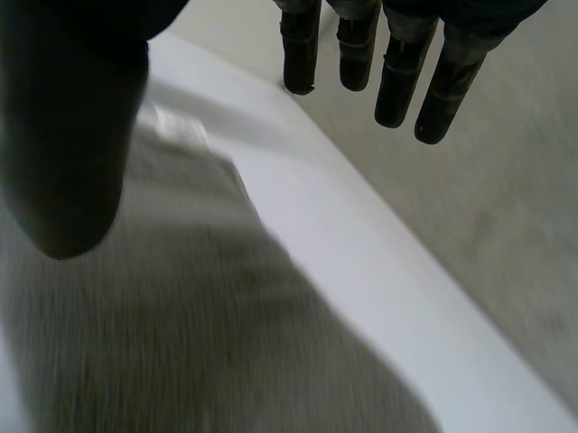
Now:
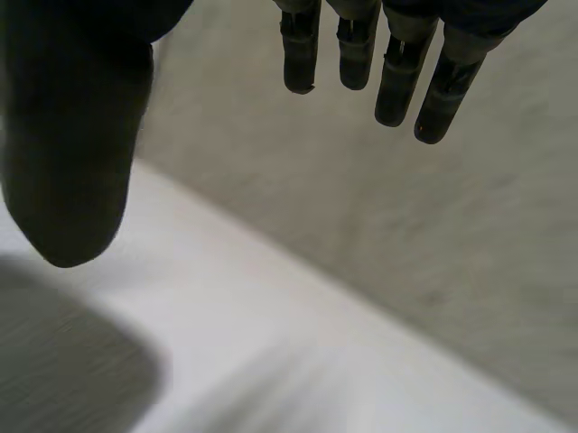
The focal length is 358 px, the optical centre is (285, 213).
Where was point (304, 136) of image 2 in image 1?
[470, 115]
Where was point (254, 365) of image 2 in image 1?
[371, 307]
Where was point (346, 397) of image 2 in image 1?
[446, 373]
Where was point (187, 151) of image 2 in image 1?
[339, 97]
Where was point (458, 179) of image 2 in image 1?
out of view
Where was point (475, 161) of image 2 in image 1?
out of view
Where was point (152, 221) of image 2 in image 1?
[297, 150]
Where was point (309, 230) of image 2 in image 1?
[437, 211]
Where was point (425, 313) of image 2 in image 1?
[537, 338]
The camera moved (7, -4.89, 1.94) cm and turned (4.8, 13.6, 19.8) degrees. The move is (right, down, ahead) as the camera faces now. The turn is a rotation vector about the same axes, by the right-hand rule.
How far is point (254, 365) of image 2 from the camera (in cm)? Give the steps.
In image 1: (371, 307)
Lens distortion: small
With the camera's turn undone = (371, 307) rotated by (-4.8, -13.6, -19.8) degrees = (318, 315)
Shift in x = 318 − 254 = 64 px
Pixels from centre = 318 − 285 = 33 px
Depth = (focal length × move right − pixels from centre × move ahead) / shift = (358 × 7 − 33 × 1.94) / 64 = (2506 − 64.02) / 64 = 2441.98 / 64 = 38.2 cm
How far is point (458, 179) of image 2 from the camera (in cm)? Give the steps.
In image 1: out of view, so can't triangulate
Depth by eye ≈ 57.3 cm
